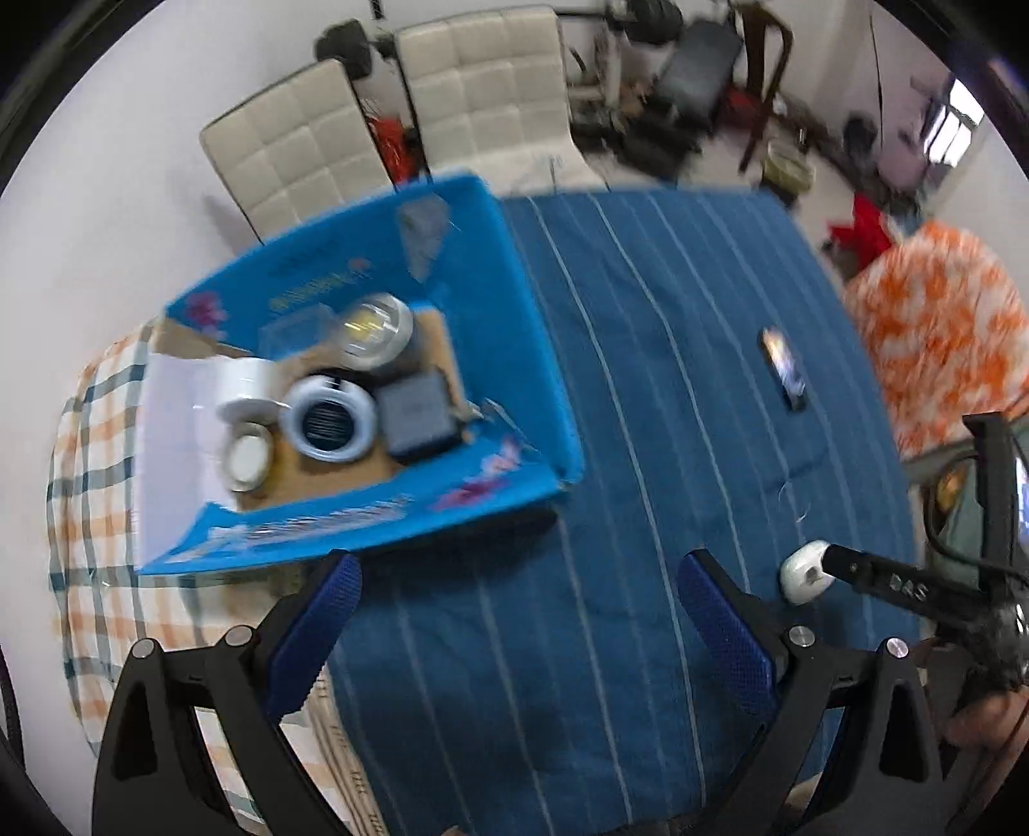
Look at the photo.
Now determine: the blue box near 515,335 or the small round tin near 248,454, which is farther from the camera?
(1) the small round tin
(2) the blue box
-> 1
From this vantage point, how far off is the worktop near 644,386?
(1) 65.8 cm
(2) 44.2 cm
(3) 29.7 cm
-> 3
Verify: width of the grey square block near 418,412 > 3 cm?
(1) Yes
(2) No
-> 1
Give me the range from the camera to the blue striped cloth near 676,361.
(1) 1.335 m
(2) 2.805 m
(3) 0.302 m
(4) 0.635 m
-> 3
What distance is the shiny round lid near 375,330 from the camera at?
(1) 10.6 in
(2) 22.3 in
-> 1
